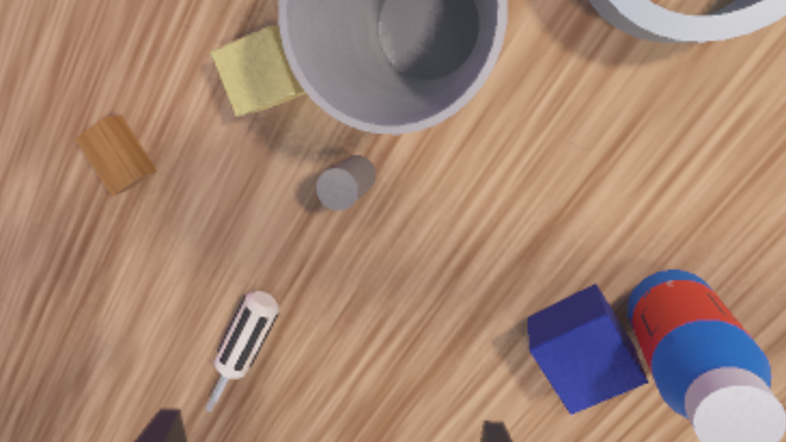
left/right distance from the fingertips to the screwdriver near <244, 339>
Answer in centimeters. A rough figure will do. Just the number. Positive means left.
7

left/right distance from the fingertips to the bottle near <705, 363>
Answer in centimeters. A rough figure will do. Just the number. Positive means left.
-13

left/right distance from the fingertips to the cup near <393, 9>
Answer in centimeters. A rough figure will do. Just the number. Count left as positive.
-1

left/right distance from the fingertips to the block near <257, 72>
Answer in centimeters. A rough figure will do. Just the number. Positive means left.
5

